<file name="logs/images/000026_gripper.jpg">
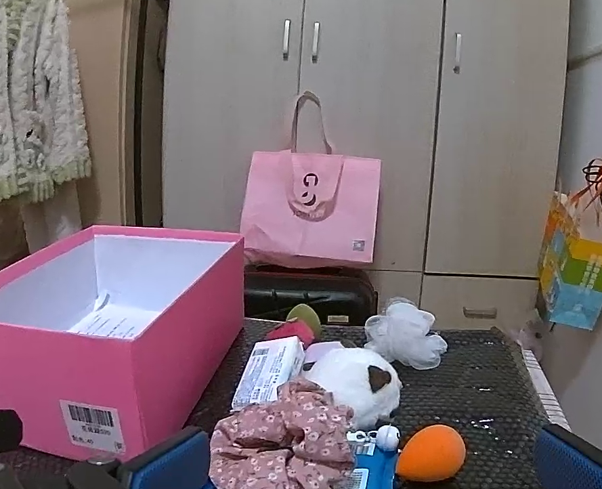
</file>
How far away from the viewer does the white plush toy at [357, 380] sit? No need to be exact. 0.36m
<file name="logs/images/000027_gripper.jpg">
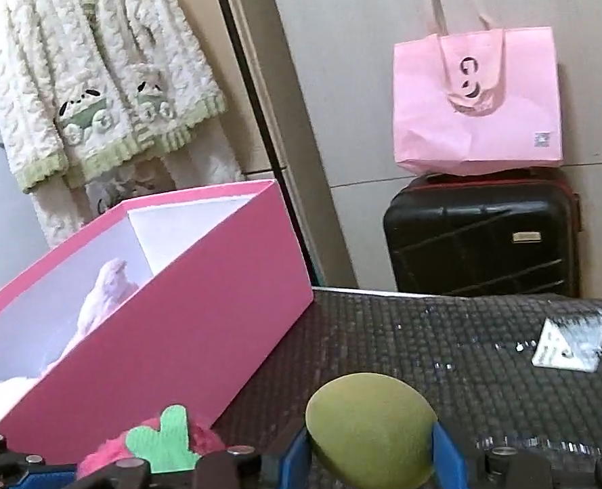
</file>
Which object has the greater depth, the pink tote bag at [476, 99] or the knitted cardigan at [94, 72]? the knitted cardigan
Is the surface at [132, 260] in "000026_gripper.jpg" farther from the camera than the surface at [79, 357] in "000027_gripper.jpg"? yes
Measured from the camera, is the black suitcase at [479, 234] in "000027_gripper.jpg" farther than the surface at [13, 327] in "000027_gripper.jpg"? yes
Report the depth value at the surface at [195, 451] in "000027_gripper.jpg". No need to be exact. 0.17m
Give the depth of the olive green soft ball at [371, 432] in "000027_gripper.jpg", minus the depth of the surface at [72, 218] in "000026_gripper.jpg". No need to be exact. -1.28m
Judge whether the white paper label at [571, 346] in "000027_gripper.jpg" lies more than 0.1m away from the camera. yes
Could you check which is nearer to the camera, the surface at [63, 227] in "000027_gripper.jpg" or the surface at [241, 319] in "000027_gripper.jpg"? the surface at [241, 319] in "000027_gripper.jpg"
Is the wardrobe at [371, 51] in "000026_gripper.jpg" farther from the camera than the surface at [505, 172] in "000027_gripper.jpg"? yes
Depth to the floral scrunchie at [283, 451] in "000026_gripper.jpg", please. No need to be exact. 0.31m
